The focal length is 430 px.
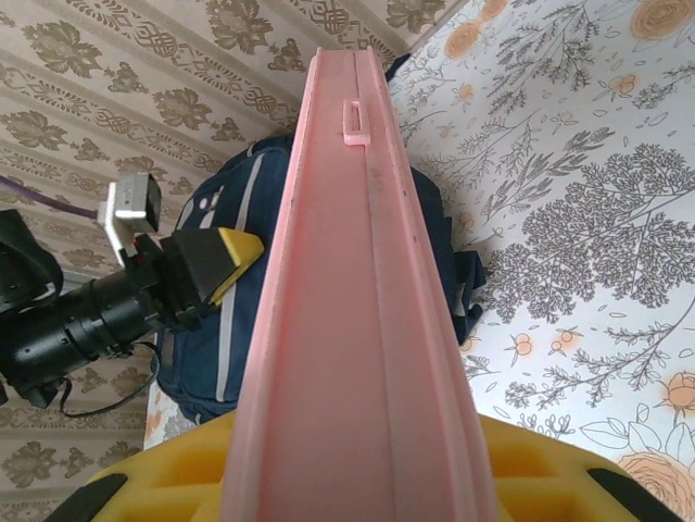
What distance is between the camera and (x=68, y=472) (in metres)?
0.709

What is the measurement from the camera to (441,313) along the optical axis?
0.214ft

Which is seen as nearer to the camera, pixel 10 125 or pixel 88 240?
pixel 10 125

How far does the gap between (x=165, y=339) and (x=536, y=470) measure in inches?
19.73

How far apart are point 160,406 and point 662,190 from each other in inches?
30.59

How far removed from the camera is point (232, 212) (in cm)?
40.7

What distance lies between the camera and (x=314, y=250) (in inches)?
2.93

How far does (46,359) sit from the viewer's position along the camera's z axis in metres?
0.296

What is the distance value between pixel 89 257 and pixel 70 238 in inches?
2.39

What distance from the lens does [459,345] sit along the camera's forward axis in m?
0.334

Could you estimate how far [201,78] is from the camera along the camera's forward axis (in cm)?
51.5

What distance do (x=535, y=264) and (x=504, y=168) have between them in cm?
9.0

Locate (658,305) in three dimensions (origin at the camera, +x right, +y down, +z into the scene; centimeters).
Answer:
(18.0, 2.6, 24.5)

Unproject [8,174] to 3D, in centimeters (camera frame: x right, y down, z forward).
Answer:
(-49.7, -12.5, 60.8)

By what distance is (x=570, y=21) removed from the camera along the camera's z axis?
1.116 ft

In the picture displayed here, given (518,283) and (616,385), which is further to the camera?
(518,283)

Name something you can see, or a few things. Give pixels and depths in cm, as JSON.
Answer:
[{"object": "worktop", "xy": [586, 216], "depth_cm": 28.9}, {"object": "student bag", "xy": [191, 370], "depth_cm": 40.1}, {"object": "pink case", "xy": [357, 271], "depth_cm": 7.1}]

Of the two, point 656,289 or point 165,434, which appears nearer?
point 656,289
